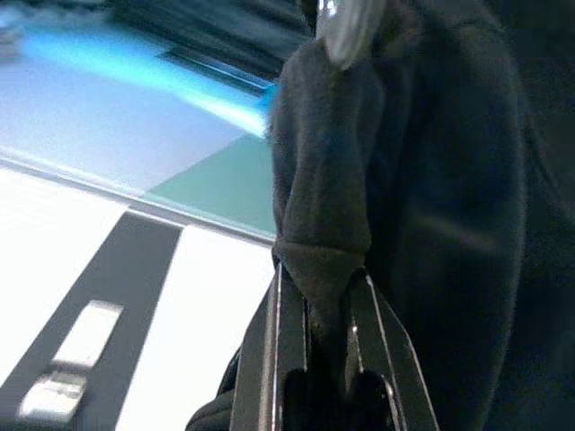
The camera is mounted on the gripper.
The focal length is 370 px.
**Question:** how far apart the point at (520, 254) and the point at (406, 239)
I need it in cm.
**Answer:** 2.7 cm

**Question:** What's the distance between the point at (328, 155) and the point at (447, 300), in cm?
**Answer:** 4.9 cm

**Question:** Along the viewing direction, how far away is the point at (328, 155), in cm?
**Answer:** 6.8 cm

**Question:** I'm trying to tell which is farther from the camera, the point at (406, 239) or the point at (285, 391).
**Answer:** the point at (406, 239)

